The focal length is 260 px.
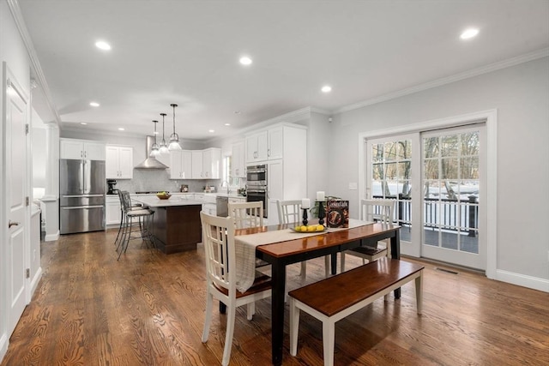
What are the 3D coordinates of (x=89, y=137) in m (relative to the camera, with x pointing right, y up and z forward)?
(-4.85, 1.19, 6.88)

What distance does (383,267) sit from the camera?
2.45 meters

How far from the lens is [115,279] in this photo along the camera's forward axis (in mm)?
3270

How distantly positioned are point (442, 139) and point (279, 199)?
275 centimetres

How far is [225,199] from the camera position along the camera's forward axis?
6.74 metres

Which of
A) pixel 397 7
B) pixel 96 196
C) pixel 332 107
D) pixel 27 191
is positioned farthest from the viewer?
pixel 96 196

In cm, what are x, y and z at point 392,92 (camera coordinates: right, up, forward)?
(185, 143, 411)

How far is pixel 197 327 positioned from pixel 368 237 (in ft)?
5.48

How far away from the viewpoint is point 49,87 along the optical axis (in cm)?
384

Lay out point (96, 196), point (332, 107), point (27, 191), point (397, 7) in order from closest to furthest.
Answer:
1. point (397, 7)
2. point (27, 191)
3. point (332, 107)
4. point (96, 196)

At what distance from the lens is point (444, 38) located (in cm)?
259

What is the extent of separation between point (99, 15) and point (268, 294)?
2675mm

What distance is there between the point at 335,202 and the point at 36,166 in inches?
297

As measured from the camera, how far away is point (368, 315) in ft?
7.91

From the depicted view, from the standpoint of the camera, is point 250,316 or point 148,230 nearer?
point 250,316

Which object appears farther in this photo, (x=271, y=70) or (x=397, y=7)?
(x=271, y=70)

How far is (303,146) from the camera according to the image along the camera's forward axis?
5.02 metres

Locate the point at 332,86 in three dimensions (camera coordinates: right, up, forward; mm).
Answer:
(855, 1432, 3873)

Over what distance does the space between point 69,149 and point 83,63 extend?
397 centimetres

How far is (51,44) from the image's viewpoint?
2670 mm

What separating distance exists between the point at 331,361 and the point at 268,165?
3892 millimetres

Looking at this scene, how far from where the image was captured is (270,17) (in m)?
2.27

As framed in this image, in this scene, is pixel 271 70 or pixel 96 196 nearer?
pixel 271 70
